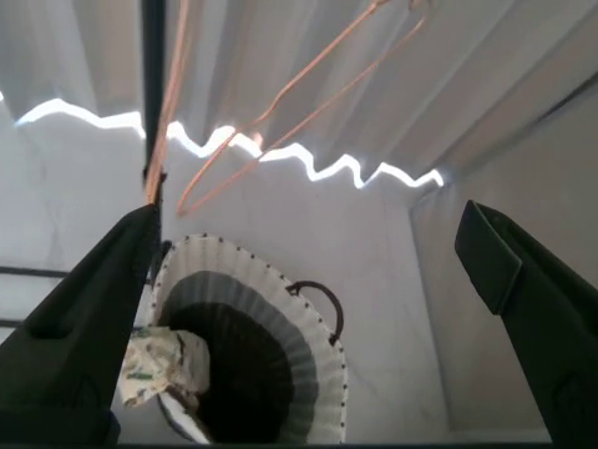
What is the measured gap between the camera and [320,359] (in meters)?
0.864

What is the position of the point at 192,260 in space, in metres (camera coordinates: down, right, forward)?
(0.076, -0.229, 0.857)

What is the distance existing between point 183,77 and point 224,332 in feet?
2.413

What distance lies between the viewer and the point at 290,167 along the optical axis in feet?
4.798

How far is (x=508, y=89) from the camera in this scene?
116.8cm

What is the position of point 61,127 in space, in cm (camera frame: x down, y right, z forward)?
(-31.2, -76.6, 125.6)

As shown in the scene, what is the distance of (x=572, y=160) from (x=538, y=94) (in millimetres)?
211

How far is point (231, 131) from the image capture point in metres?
1.394

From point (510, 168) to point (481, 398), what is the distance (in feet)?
2.215

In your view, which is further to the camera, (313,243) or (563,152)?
(313,243)

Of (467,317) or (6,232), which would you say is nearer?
(6,232)

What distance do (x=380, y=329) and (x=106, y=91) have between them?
1.153m

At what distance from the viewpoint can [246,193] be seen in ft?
4.511

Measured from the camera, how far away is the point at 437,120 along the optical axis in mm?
1321

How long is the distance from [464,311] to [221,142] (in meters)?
0.970

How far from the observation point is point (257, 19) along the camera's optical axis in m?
1.012

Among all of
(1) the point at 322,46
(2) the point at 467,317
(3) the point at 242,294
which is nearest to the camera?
(3) the point at 242,294

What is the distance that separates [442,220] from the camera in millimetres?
1415

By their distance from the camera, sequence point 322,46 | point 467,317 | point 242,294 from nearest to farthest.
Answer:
point 242,294, point 322,46, point 467,317

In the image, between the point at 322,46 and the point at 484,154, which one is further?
the point at 484,154

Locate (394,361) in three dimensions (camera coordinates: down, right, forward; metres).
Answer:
(0.435, 0.302, 1.298)

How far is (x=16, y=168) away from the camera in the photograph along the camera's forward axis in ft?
3.829

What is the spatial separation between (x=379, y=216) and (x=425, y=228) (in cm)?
16.8
